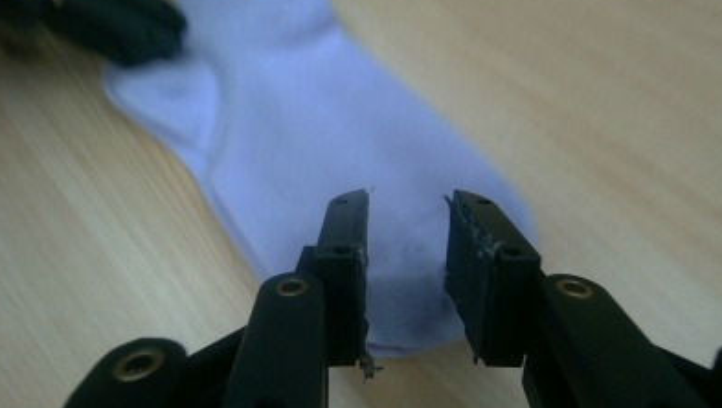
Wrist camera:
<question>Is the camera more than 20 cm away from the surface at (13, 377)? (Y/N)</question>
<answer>N</answer>
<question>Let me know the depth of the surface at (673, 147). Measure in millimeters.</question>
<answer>Approx. 158 mm</answer>
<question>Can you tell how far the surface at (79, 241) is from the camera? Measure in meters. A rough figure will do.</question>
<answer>Approx. 0.15 m</answer>
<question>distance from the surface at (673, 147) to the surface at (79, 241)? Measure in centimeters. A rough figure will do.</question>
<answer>Approx. 24 cm</answer>
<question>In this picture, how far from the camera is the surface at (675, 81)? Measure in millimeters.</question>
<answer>Approx. 170 mm</answer>
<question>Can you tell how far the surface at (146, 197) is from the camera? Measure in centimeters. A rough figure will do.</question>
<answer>Approx. 16 cm</answer>
